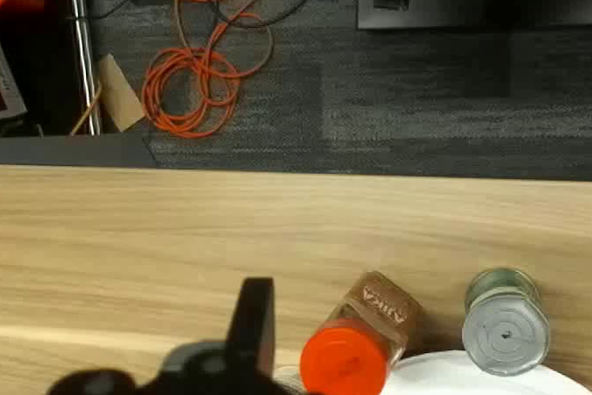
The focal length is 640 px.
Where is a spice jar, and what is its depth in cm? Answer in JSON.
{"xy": [357, 343], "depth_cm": 31.0}
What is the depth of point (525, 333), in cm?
33.3
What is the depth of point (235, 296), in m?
0.440
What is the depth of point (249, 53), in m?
1.519
